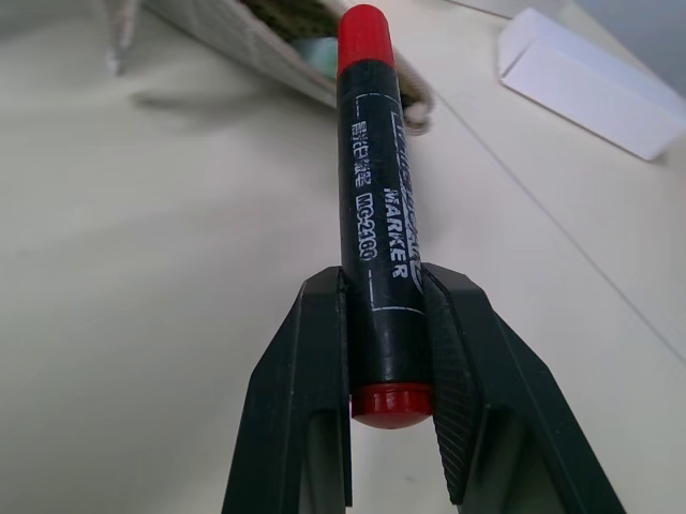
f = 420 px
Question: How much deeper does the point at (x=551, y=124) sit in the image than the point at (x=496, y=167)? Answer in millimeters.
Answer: ~61 mm.

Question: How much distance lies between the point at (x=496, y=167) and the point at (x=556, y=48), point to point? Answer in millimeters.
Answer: ~125 mm.

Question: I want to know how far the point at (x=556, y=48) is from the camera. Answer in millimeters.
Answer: ~346 mm.

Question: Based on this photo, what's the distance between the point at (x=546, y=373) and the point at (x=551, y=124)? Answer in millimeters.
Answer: ~381 mm.

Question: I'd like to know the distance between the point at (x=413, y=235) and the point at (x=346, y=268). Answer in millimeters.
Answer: ~17 mm.

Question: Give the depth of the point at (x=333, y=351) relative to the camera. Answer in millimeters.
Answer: ~65 mm.

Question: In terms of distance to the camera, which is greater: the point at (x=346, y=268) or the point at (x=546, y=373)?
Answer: The point at (x=346, y=268).

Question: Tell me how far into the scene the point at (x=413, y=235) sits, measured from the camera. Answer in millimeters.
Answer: ~95 mm.

